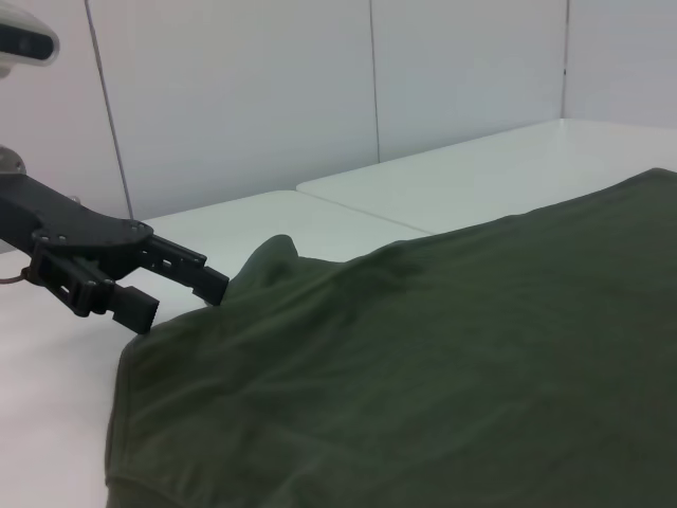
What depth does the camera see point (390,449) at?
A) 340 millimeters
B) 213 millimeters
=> A
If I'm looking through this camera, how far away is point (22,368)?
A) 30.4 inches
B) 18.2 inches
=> B
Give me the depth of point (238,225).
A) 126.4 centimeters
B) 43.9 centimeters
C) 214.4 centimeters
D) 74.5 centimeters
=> D
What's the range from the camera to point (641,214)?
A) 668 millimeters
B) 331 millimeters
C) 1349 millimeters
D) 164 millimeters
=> A
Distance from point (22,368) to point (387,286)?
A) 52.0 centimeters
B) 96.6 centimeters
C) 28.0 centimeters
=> C
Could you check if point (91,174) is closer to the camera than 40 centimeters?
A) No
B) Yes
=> A
